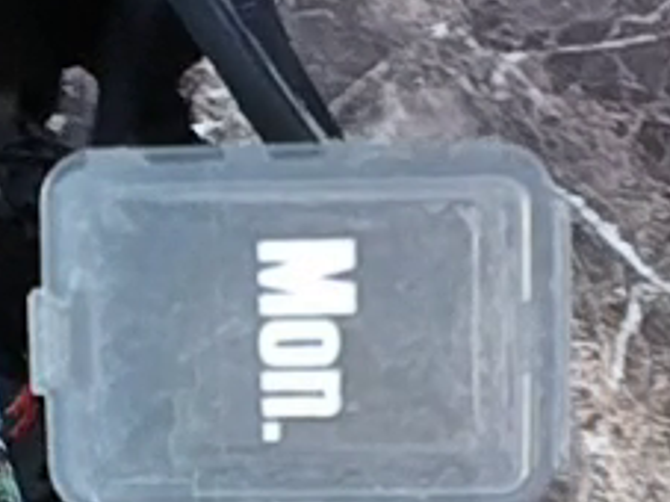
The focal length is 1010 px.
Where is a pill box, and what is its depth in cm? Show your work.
Location: (284, 332)
Edge pixels: (30, 332), (568, 332)
Size in pixels = 568 - 30 = 538 px
True size ≈ 4.0 cm
Depth = focal length × true size / size in pixels = 1010 × 4.0 / 538 = 7.5 cm
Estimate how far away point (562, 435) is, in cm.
7.4
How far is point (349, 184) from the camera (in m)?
0.073
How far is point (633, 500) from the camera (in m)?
0.316
